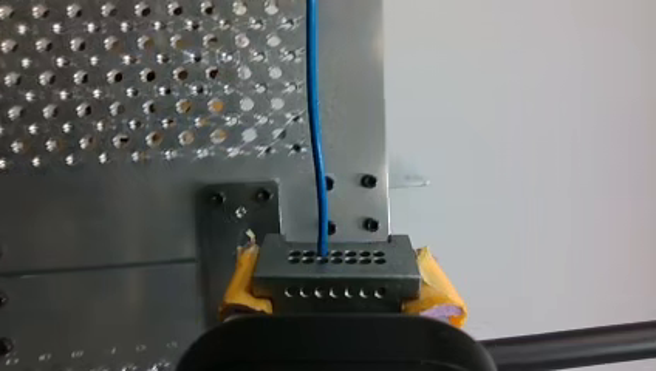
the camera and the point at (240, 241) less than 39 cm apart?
Yep
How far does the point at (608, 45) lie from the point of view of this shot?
36 cm
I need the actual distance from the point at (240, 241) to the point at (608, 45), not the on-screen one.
31 cm
